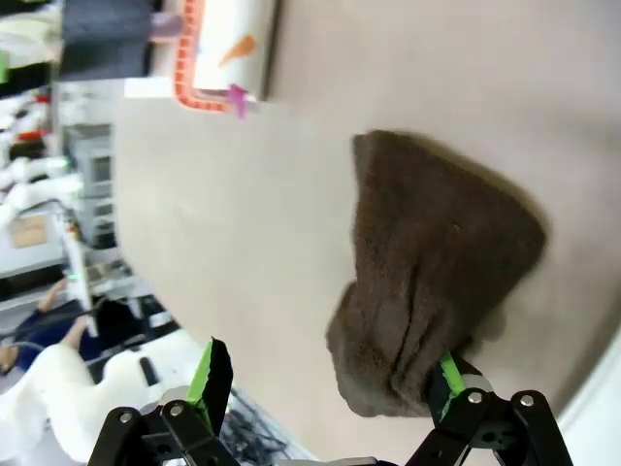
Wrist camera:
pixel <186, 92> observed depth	24.4 cm
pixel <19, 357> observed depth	156.8 cm
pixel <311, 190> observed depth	25.5 cm
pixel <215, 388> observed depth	10.9 cm
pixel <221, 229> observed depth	35.5 cm
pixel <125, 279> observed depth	203.5 cm
